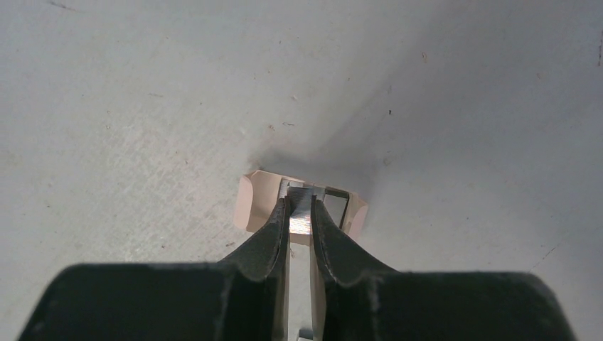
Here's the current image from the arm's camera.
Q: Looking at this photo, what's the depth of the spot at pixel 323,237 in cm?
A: 9.5 centimeters
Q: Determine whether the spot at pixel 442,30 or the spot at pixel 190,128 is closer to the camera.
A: the spot at pixel 442,30
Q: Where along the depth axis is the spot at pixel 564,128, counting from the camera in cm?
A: 15.2 centimeters
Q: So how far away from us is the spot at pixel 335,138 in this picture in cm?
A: 16.1 centimeters
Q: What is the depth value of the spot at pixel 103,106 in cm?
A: 16.2 centimeters
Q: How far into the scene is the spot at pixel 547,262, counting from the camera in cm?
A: 17.6 centimeters
